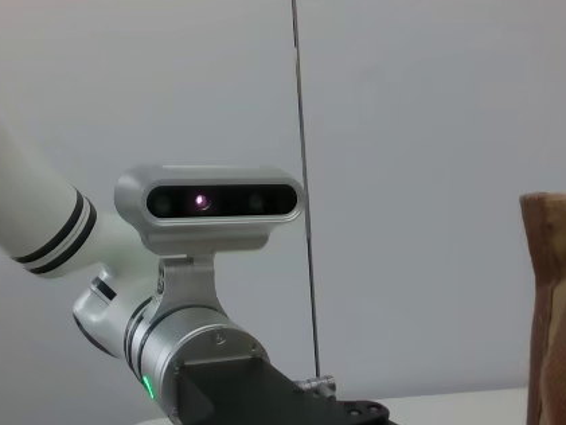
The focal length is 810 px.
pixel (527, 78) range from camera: 82.7 cm
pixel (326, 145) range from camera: 82.6 cm
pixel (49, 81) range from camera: 80.7 cm
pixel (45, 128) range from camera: 81.1 cm
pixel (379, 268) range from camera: 84.2 cm
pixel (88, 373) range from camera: 84.4 cm
